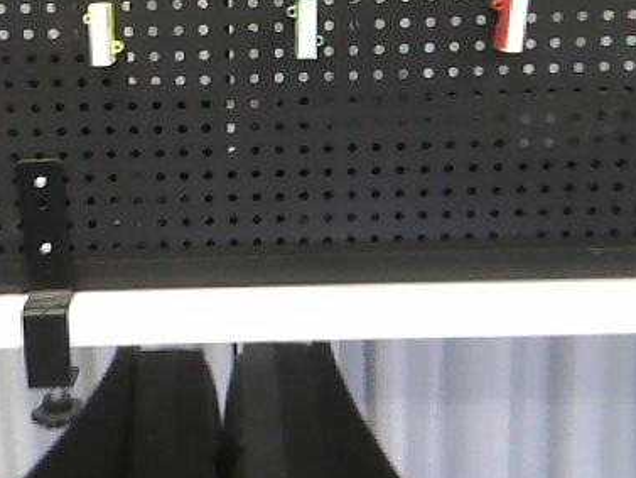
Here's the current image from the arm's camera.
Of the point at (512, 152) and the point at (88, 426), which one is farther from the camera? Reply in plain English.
In terms of distance to the camera, between the point at (88, 426) and the point at (512, 152) the larger belongs to the point at (512, 152).

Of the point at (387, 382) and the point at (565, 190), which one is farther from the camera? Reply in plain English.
In terms of distance to the camera, between the point at (565, 190) and the point at (387, 382) the larger belongs to the point at (387, 382).

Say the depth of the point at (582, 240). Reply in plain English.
The distance between the lens and the point at (582, 240) is 58.6 centimeters.

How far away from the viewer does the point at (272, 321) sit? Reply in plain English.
In this image, the depth of the point at (272, 321) is roughly 55.2 centimeters.

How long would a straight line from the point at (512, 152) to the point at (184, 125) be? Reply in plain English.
Measured in 3D, the distance from the point at (512, 152) to the point at (184, 125) is 21.5 centimeters.

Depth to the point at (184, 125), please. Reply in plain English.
In camera coordinates, the point at (184, 125) has a depth of 53.0 centimeters.

